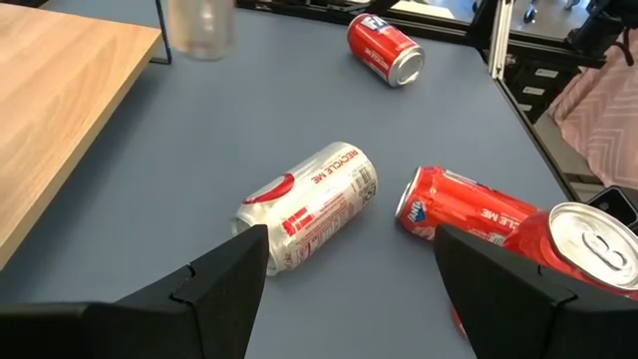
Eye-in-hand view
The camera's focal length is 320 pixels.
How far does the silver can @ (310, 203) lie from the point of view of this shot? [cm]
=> About 23.6 cm from the camera.
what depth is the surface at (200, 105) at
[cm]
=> 38.0 cm from the camera.
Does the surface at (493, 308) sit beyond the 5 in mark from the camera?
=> No
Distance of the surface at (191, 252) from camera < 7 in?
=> No
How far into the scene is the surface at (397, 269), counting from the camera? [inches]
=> 10.9 in, roughly.
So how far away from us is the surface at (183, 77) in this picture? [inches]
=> 16.1 in or so.
